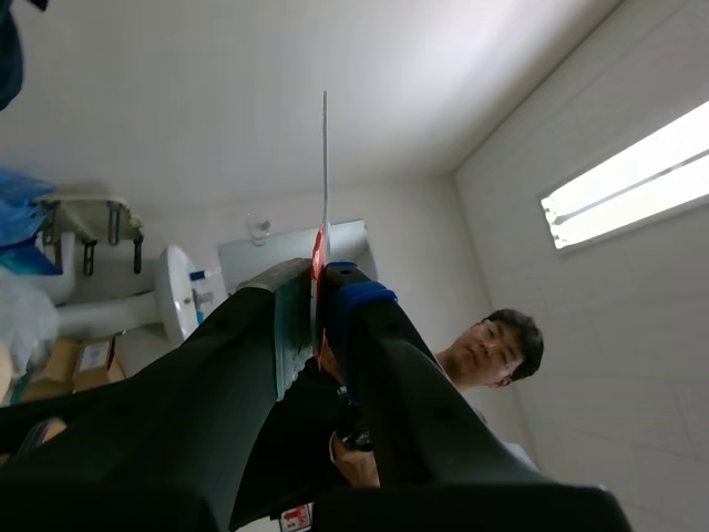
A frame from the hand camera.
Taking the surface at x=338, y=47 as the reference, the surface at x=389, y=134 is farther away by 0.67 meters.
Taking the person @ x=487, y=355 as the reference, the surface at x=311, y=112 is farther away by 0.65 meters.
Taking the surface at x=235, y=108 as the reference, the surface at x=602, y=481 is farther away by 0.44 meters.
Taking the surface at x=687, y=226 as the reference, the surface at x=243, y=150 is farther away by 0.54 meters.
